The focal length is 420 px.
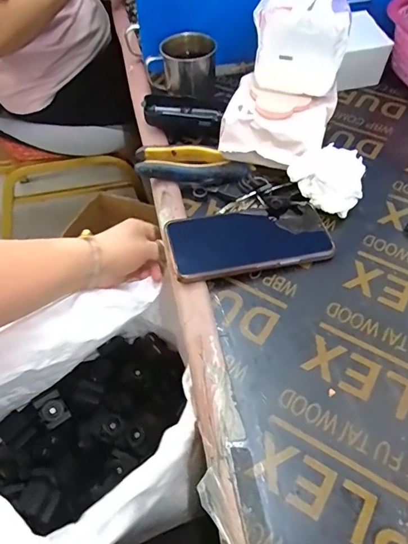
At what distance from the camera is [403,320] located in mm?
384

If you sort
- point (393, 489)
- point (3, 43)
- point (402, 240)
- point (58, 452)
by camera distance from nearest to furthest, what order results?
point (393, 489) < point (402, 240) < point (58, 452) < point (3, 43)

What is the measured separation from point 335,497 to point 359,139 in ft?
1.393

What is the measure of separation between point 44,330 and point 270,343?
0.262 m

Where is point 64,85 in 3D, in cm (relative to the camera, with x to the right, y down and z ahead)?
(-30.0, -40.2, 90.1)

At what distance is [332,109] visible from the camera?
0.468 m

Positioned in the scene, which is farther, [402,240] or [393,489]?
[402,240]

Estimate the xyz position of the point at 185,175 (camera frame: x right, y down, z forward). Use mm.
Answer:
(-21, -110, 480)

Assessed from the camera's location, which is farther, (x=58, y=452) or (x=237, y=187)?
(x=58, y=452)

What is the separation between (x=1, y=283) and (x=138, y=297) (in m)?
0.165

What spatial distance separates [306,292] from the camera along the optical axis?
404mm

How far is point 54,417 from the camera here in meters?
0.641

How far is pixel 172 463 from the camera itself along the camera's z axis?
0.371 metres

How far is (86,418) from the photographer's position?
639mm

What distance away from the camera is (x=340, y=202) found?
1.460ft

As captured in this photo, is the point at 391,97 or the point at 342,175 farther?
the point at 391,97

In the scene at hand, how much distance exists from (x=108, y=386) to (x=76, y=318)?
0.729 ft

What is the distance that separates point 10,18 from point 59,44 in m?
0.173

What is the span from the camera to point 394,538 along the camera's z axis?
28.3 cm

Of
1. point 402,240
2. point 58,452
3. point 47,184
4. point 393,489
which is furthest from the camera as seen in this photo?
point 47,184

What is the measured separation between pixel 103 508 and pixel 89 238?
0.270 m

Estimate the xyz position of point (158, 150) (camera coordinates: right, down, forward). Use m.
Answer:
(-0.054, -0.142, 0.490)

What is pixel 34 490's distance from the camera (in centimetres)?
58.0
